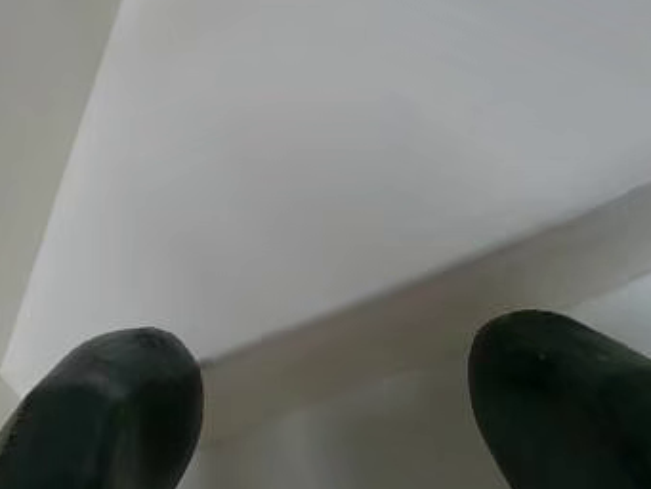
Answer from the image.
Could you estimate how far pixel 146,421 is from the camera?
roughly 78 millimeters
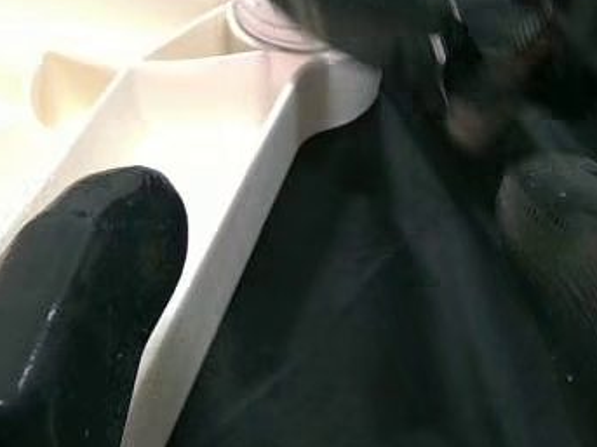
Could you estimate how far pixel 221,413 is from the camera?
roughly 175 millimeters
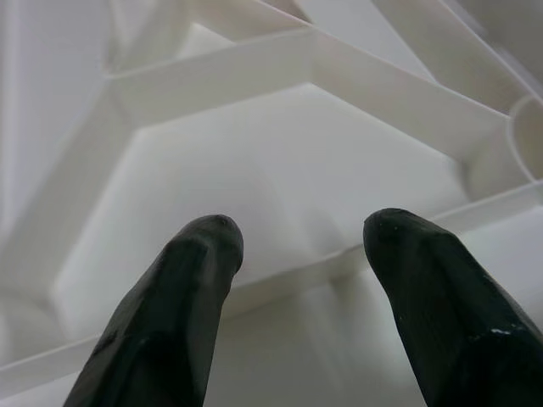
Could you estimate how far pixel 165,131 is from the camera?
roughly 186 millimeters
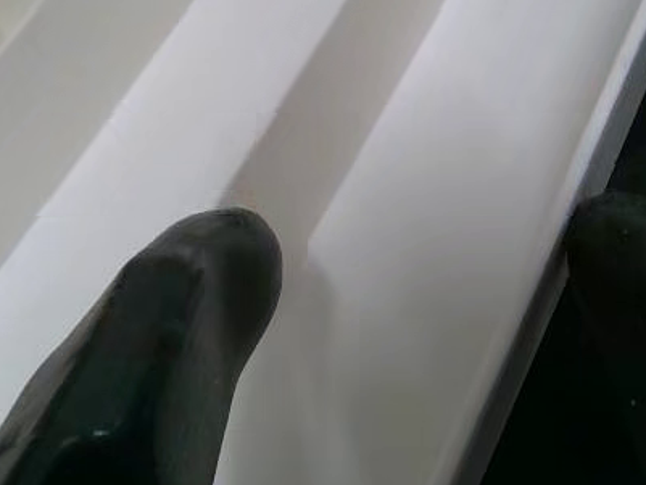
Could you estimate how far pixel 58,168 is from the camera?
roughly 158 millimeters
